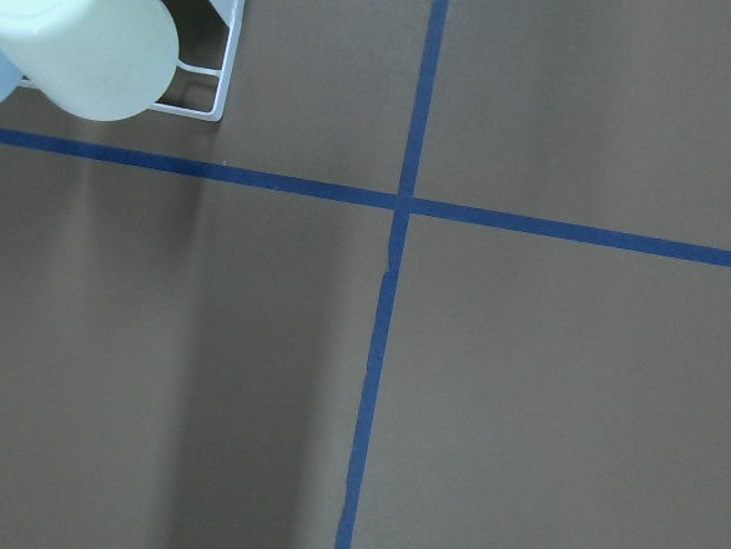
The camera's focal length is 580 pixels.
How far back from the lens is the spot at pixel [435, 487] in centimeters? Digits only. 35.9
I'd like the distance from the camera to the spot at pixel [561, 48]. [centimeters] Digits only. 35.4
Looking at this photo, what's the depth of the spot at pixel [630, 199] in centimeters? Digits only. 35.2
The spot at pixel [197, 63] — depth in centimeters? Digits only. 36.6
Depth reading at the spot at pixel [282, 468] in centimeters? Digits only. 36.4
